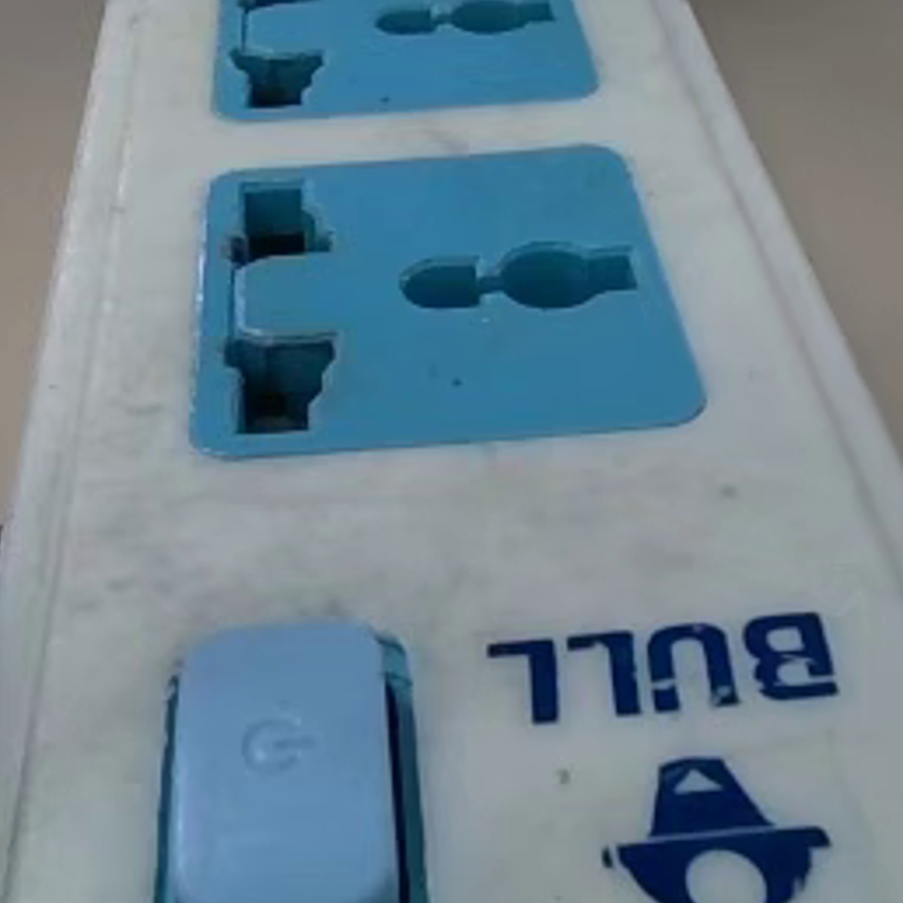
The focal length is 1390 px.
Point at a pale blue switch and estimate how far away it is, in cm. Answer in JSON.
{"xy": [281, 789], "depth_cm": 6.4}
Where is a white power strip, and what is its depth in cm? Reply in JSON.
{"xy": [425, 484], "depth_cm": 8.0}
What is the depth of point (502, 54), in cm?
11.7
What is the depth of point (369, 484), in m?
0.081
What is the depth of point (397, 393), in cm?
8.6
